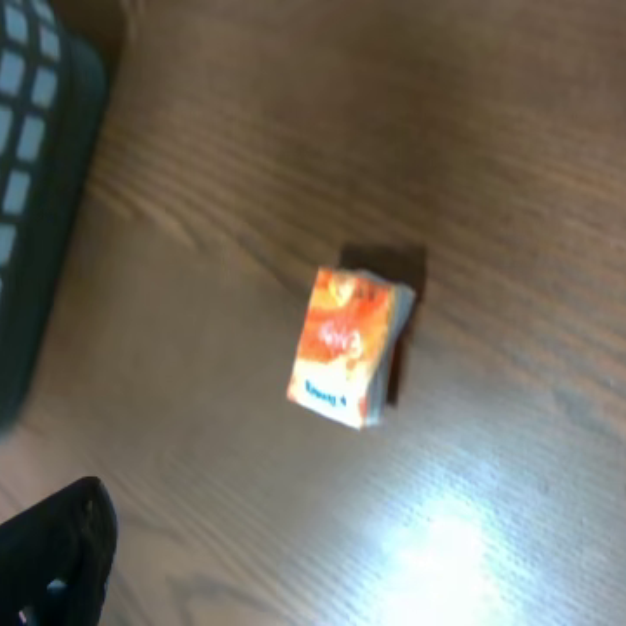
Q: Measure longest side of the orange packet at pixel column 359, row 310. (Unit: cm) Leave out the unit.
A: 8
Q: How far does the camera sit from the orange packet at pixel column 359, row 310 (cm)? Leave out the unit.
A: 28
